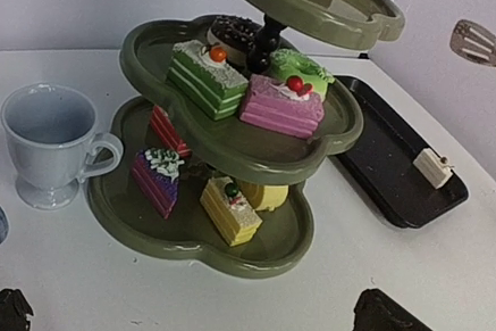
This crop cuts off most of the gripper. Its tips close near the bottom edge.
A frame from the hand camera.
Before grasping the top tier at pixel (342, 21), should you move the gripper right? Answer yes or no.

Yes.

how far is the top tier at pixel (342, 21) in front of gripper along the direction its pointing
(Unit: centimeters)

~15.8 cm.

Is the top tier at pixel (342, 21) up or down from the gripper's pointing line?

Up.

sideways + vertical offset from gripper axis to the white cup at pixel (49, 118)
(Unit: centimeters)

13.7 cm to the left / 6.4 cm down.

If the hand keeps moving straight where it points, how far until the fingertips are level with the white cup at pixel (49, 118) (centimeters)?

~25.7 cm.

